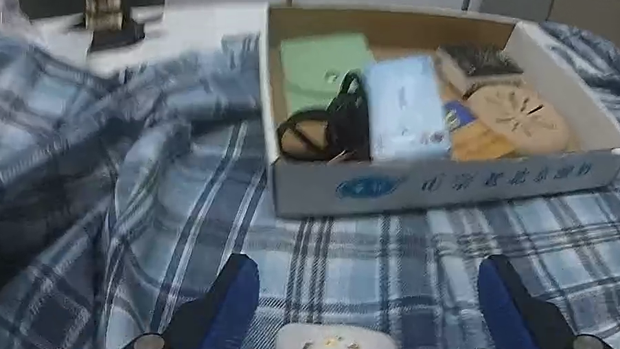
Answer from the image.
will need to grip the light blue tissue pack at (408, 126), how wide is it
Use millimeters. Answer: 42
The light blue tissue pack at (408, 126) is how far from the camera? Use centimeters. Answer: 22.5
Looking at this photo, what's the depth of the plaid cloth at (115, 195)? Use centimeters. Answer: 17.8
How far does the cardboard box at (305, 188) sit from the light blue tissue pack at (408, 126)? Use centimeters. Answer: 6.4
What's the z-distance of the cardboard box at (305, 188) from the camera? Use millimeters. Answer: 204
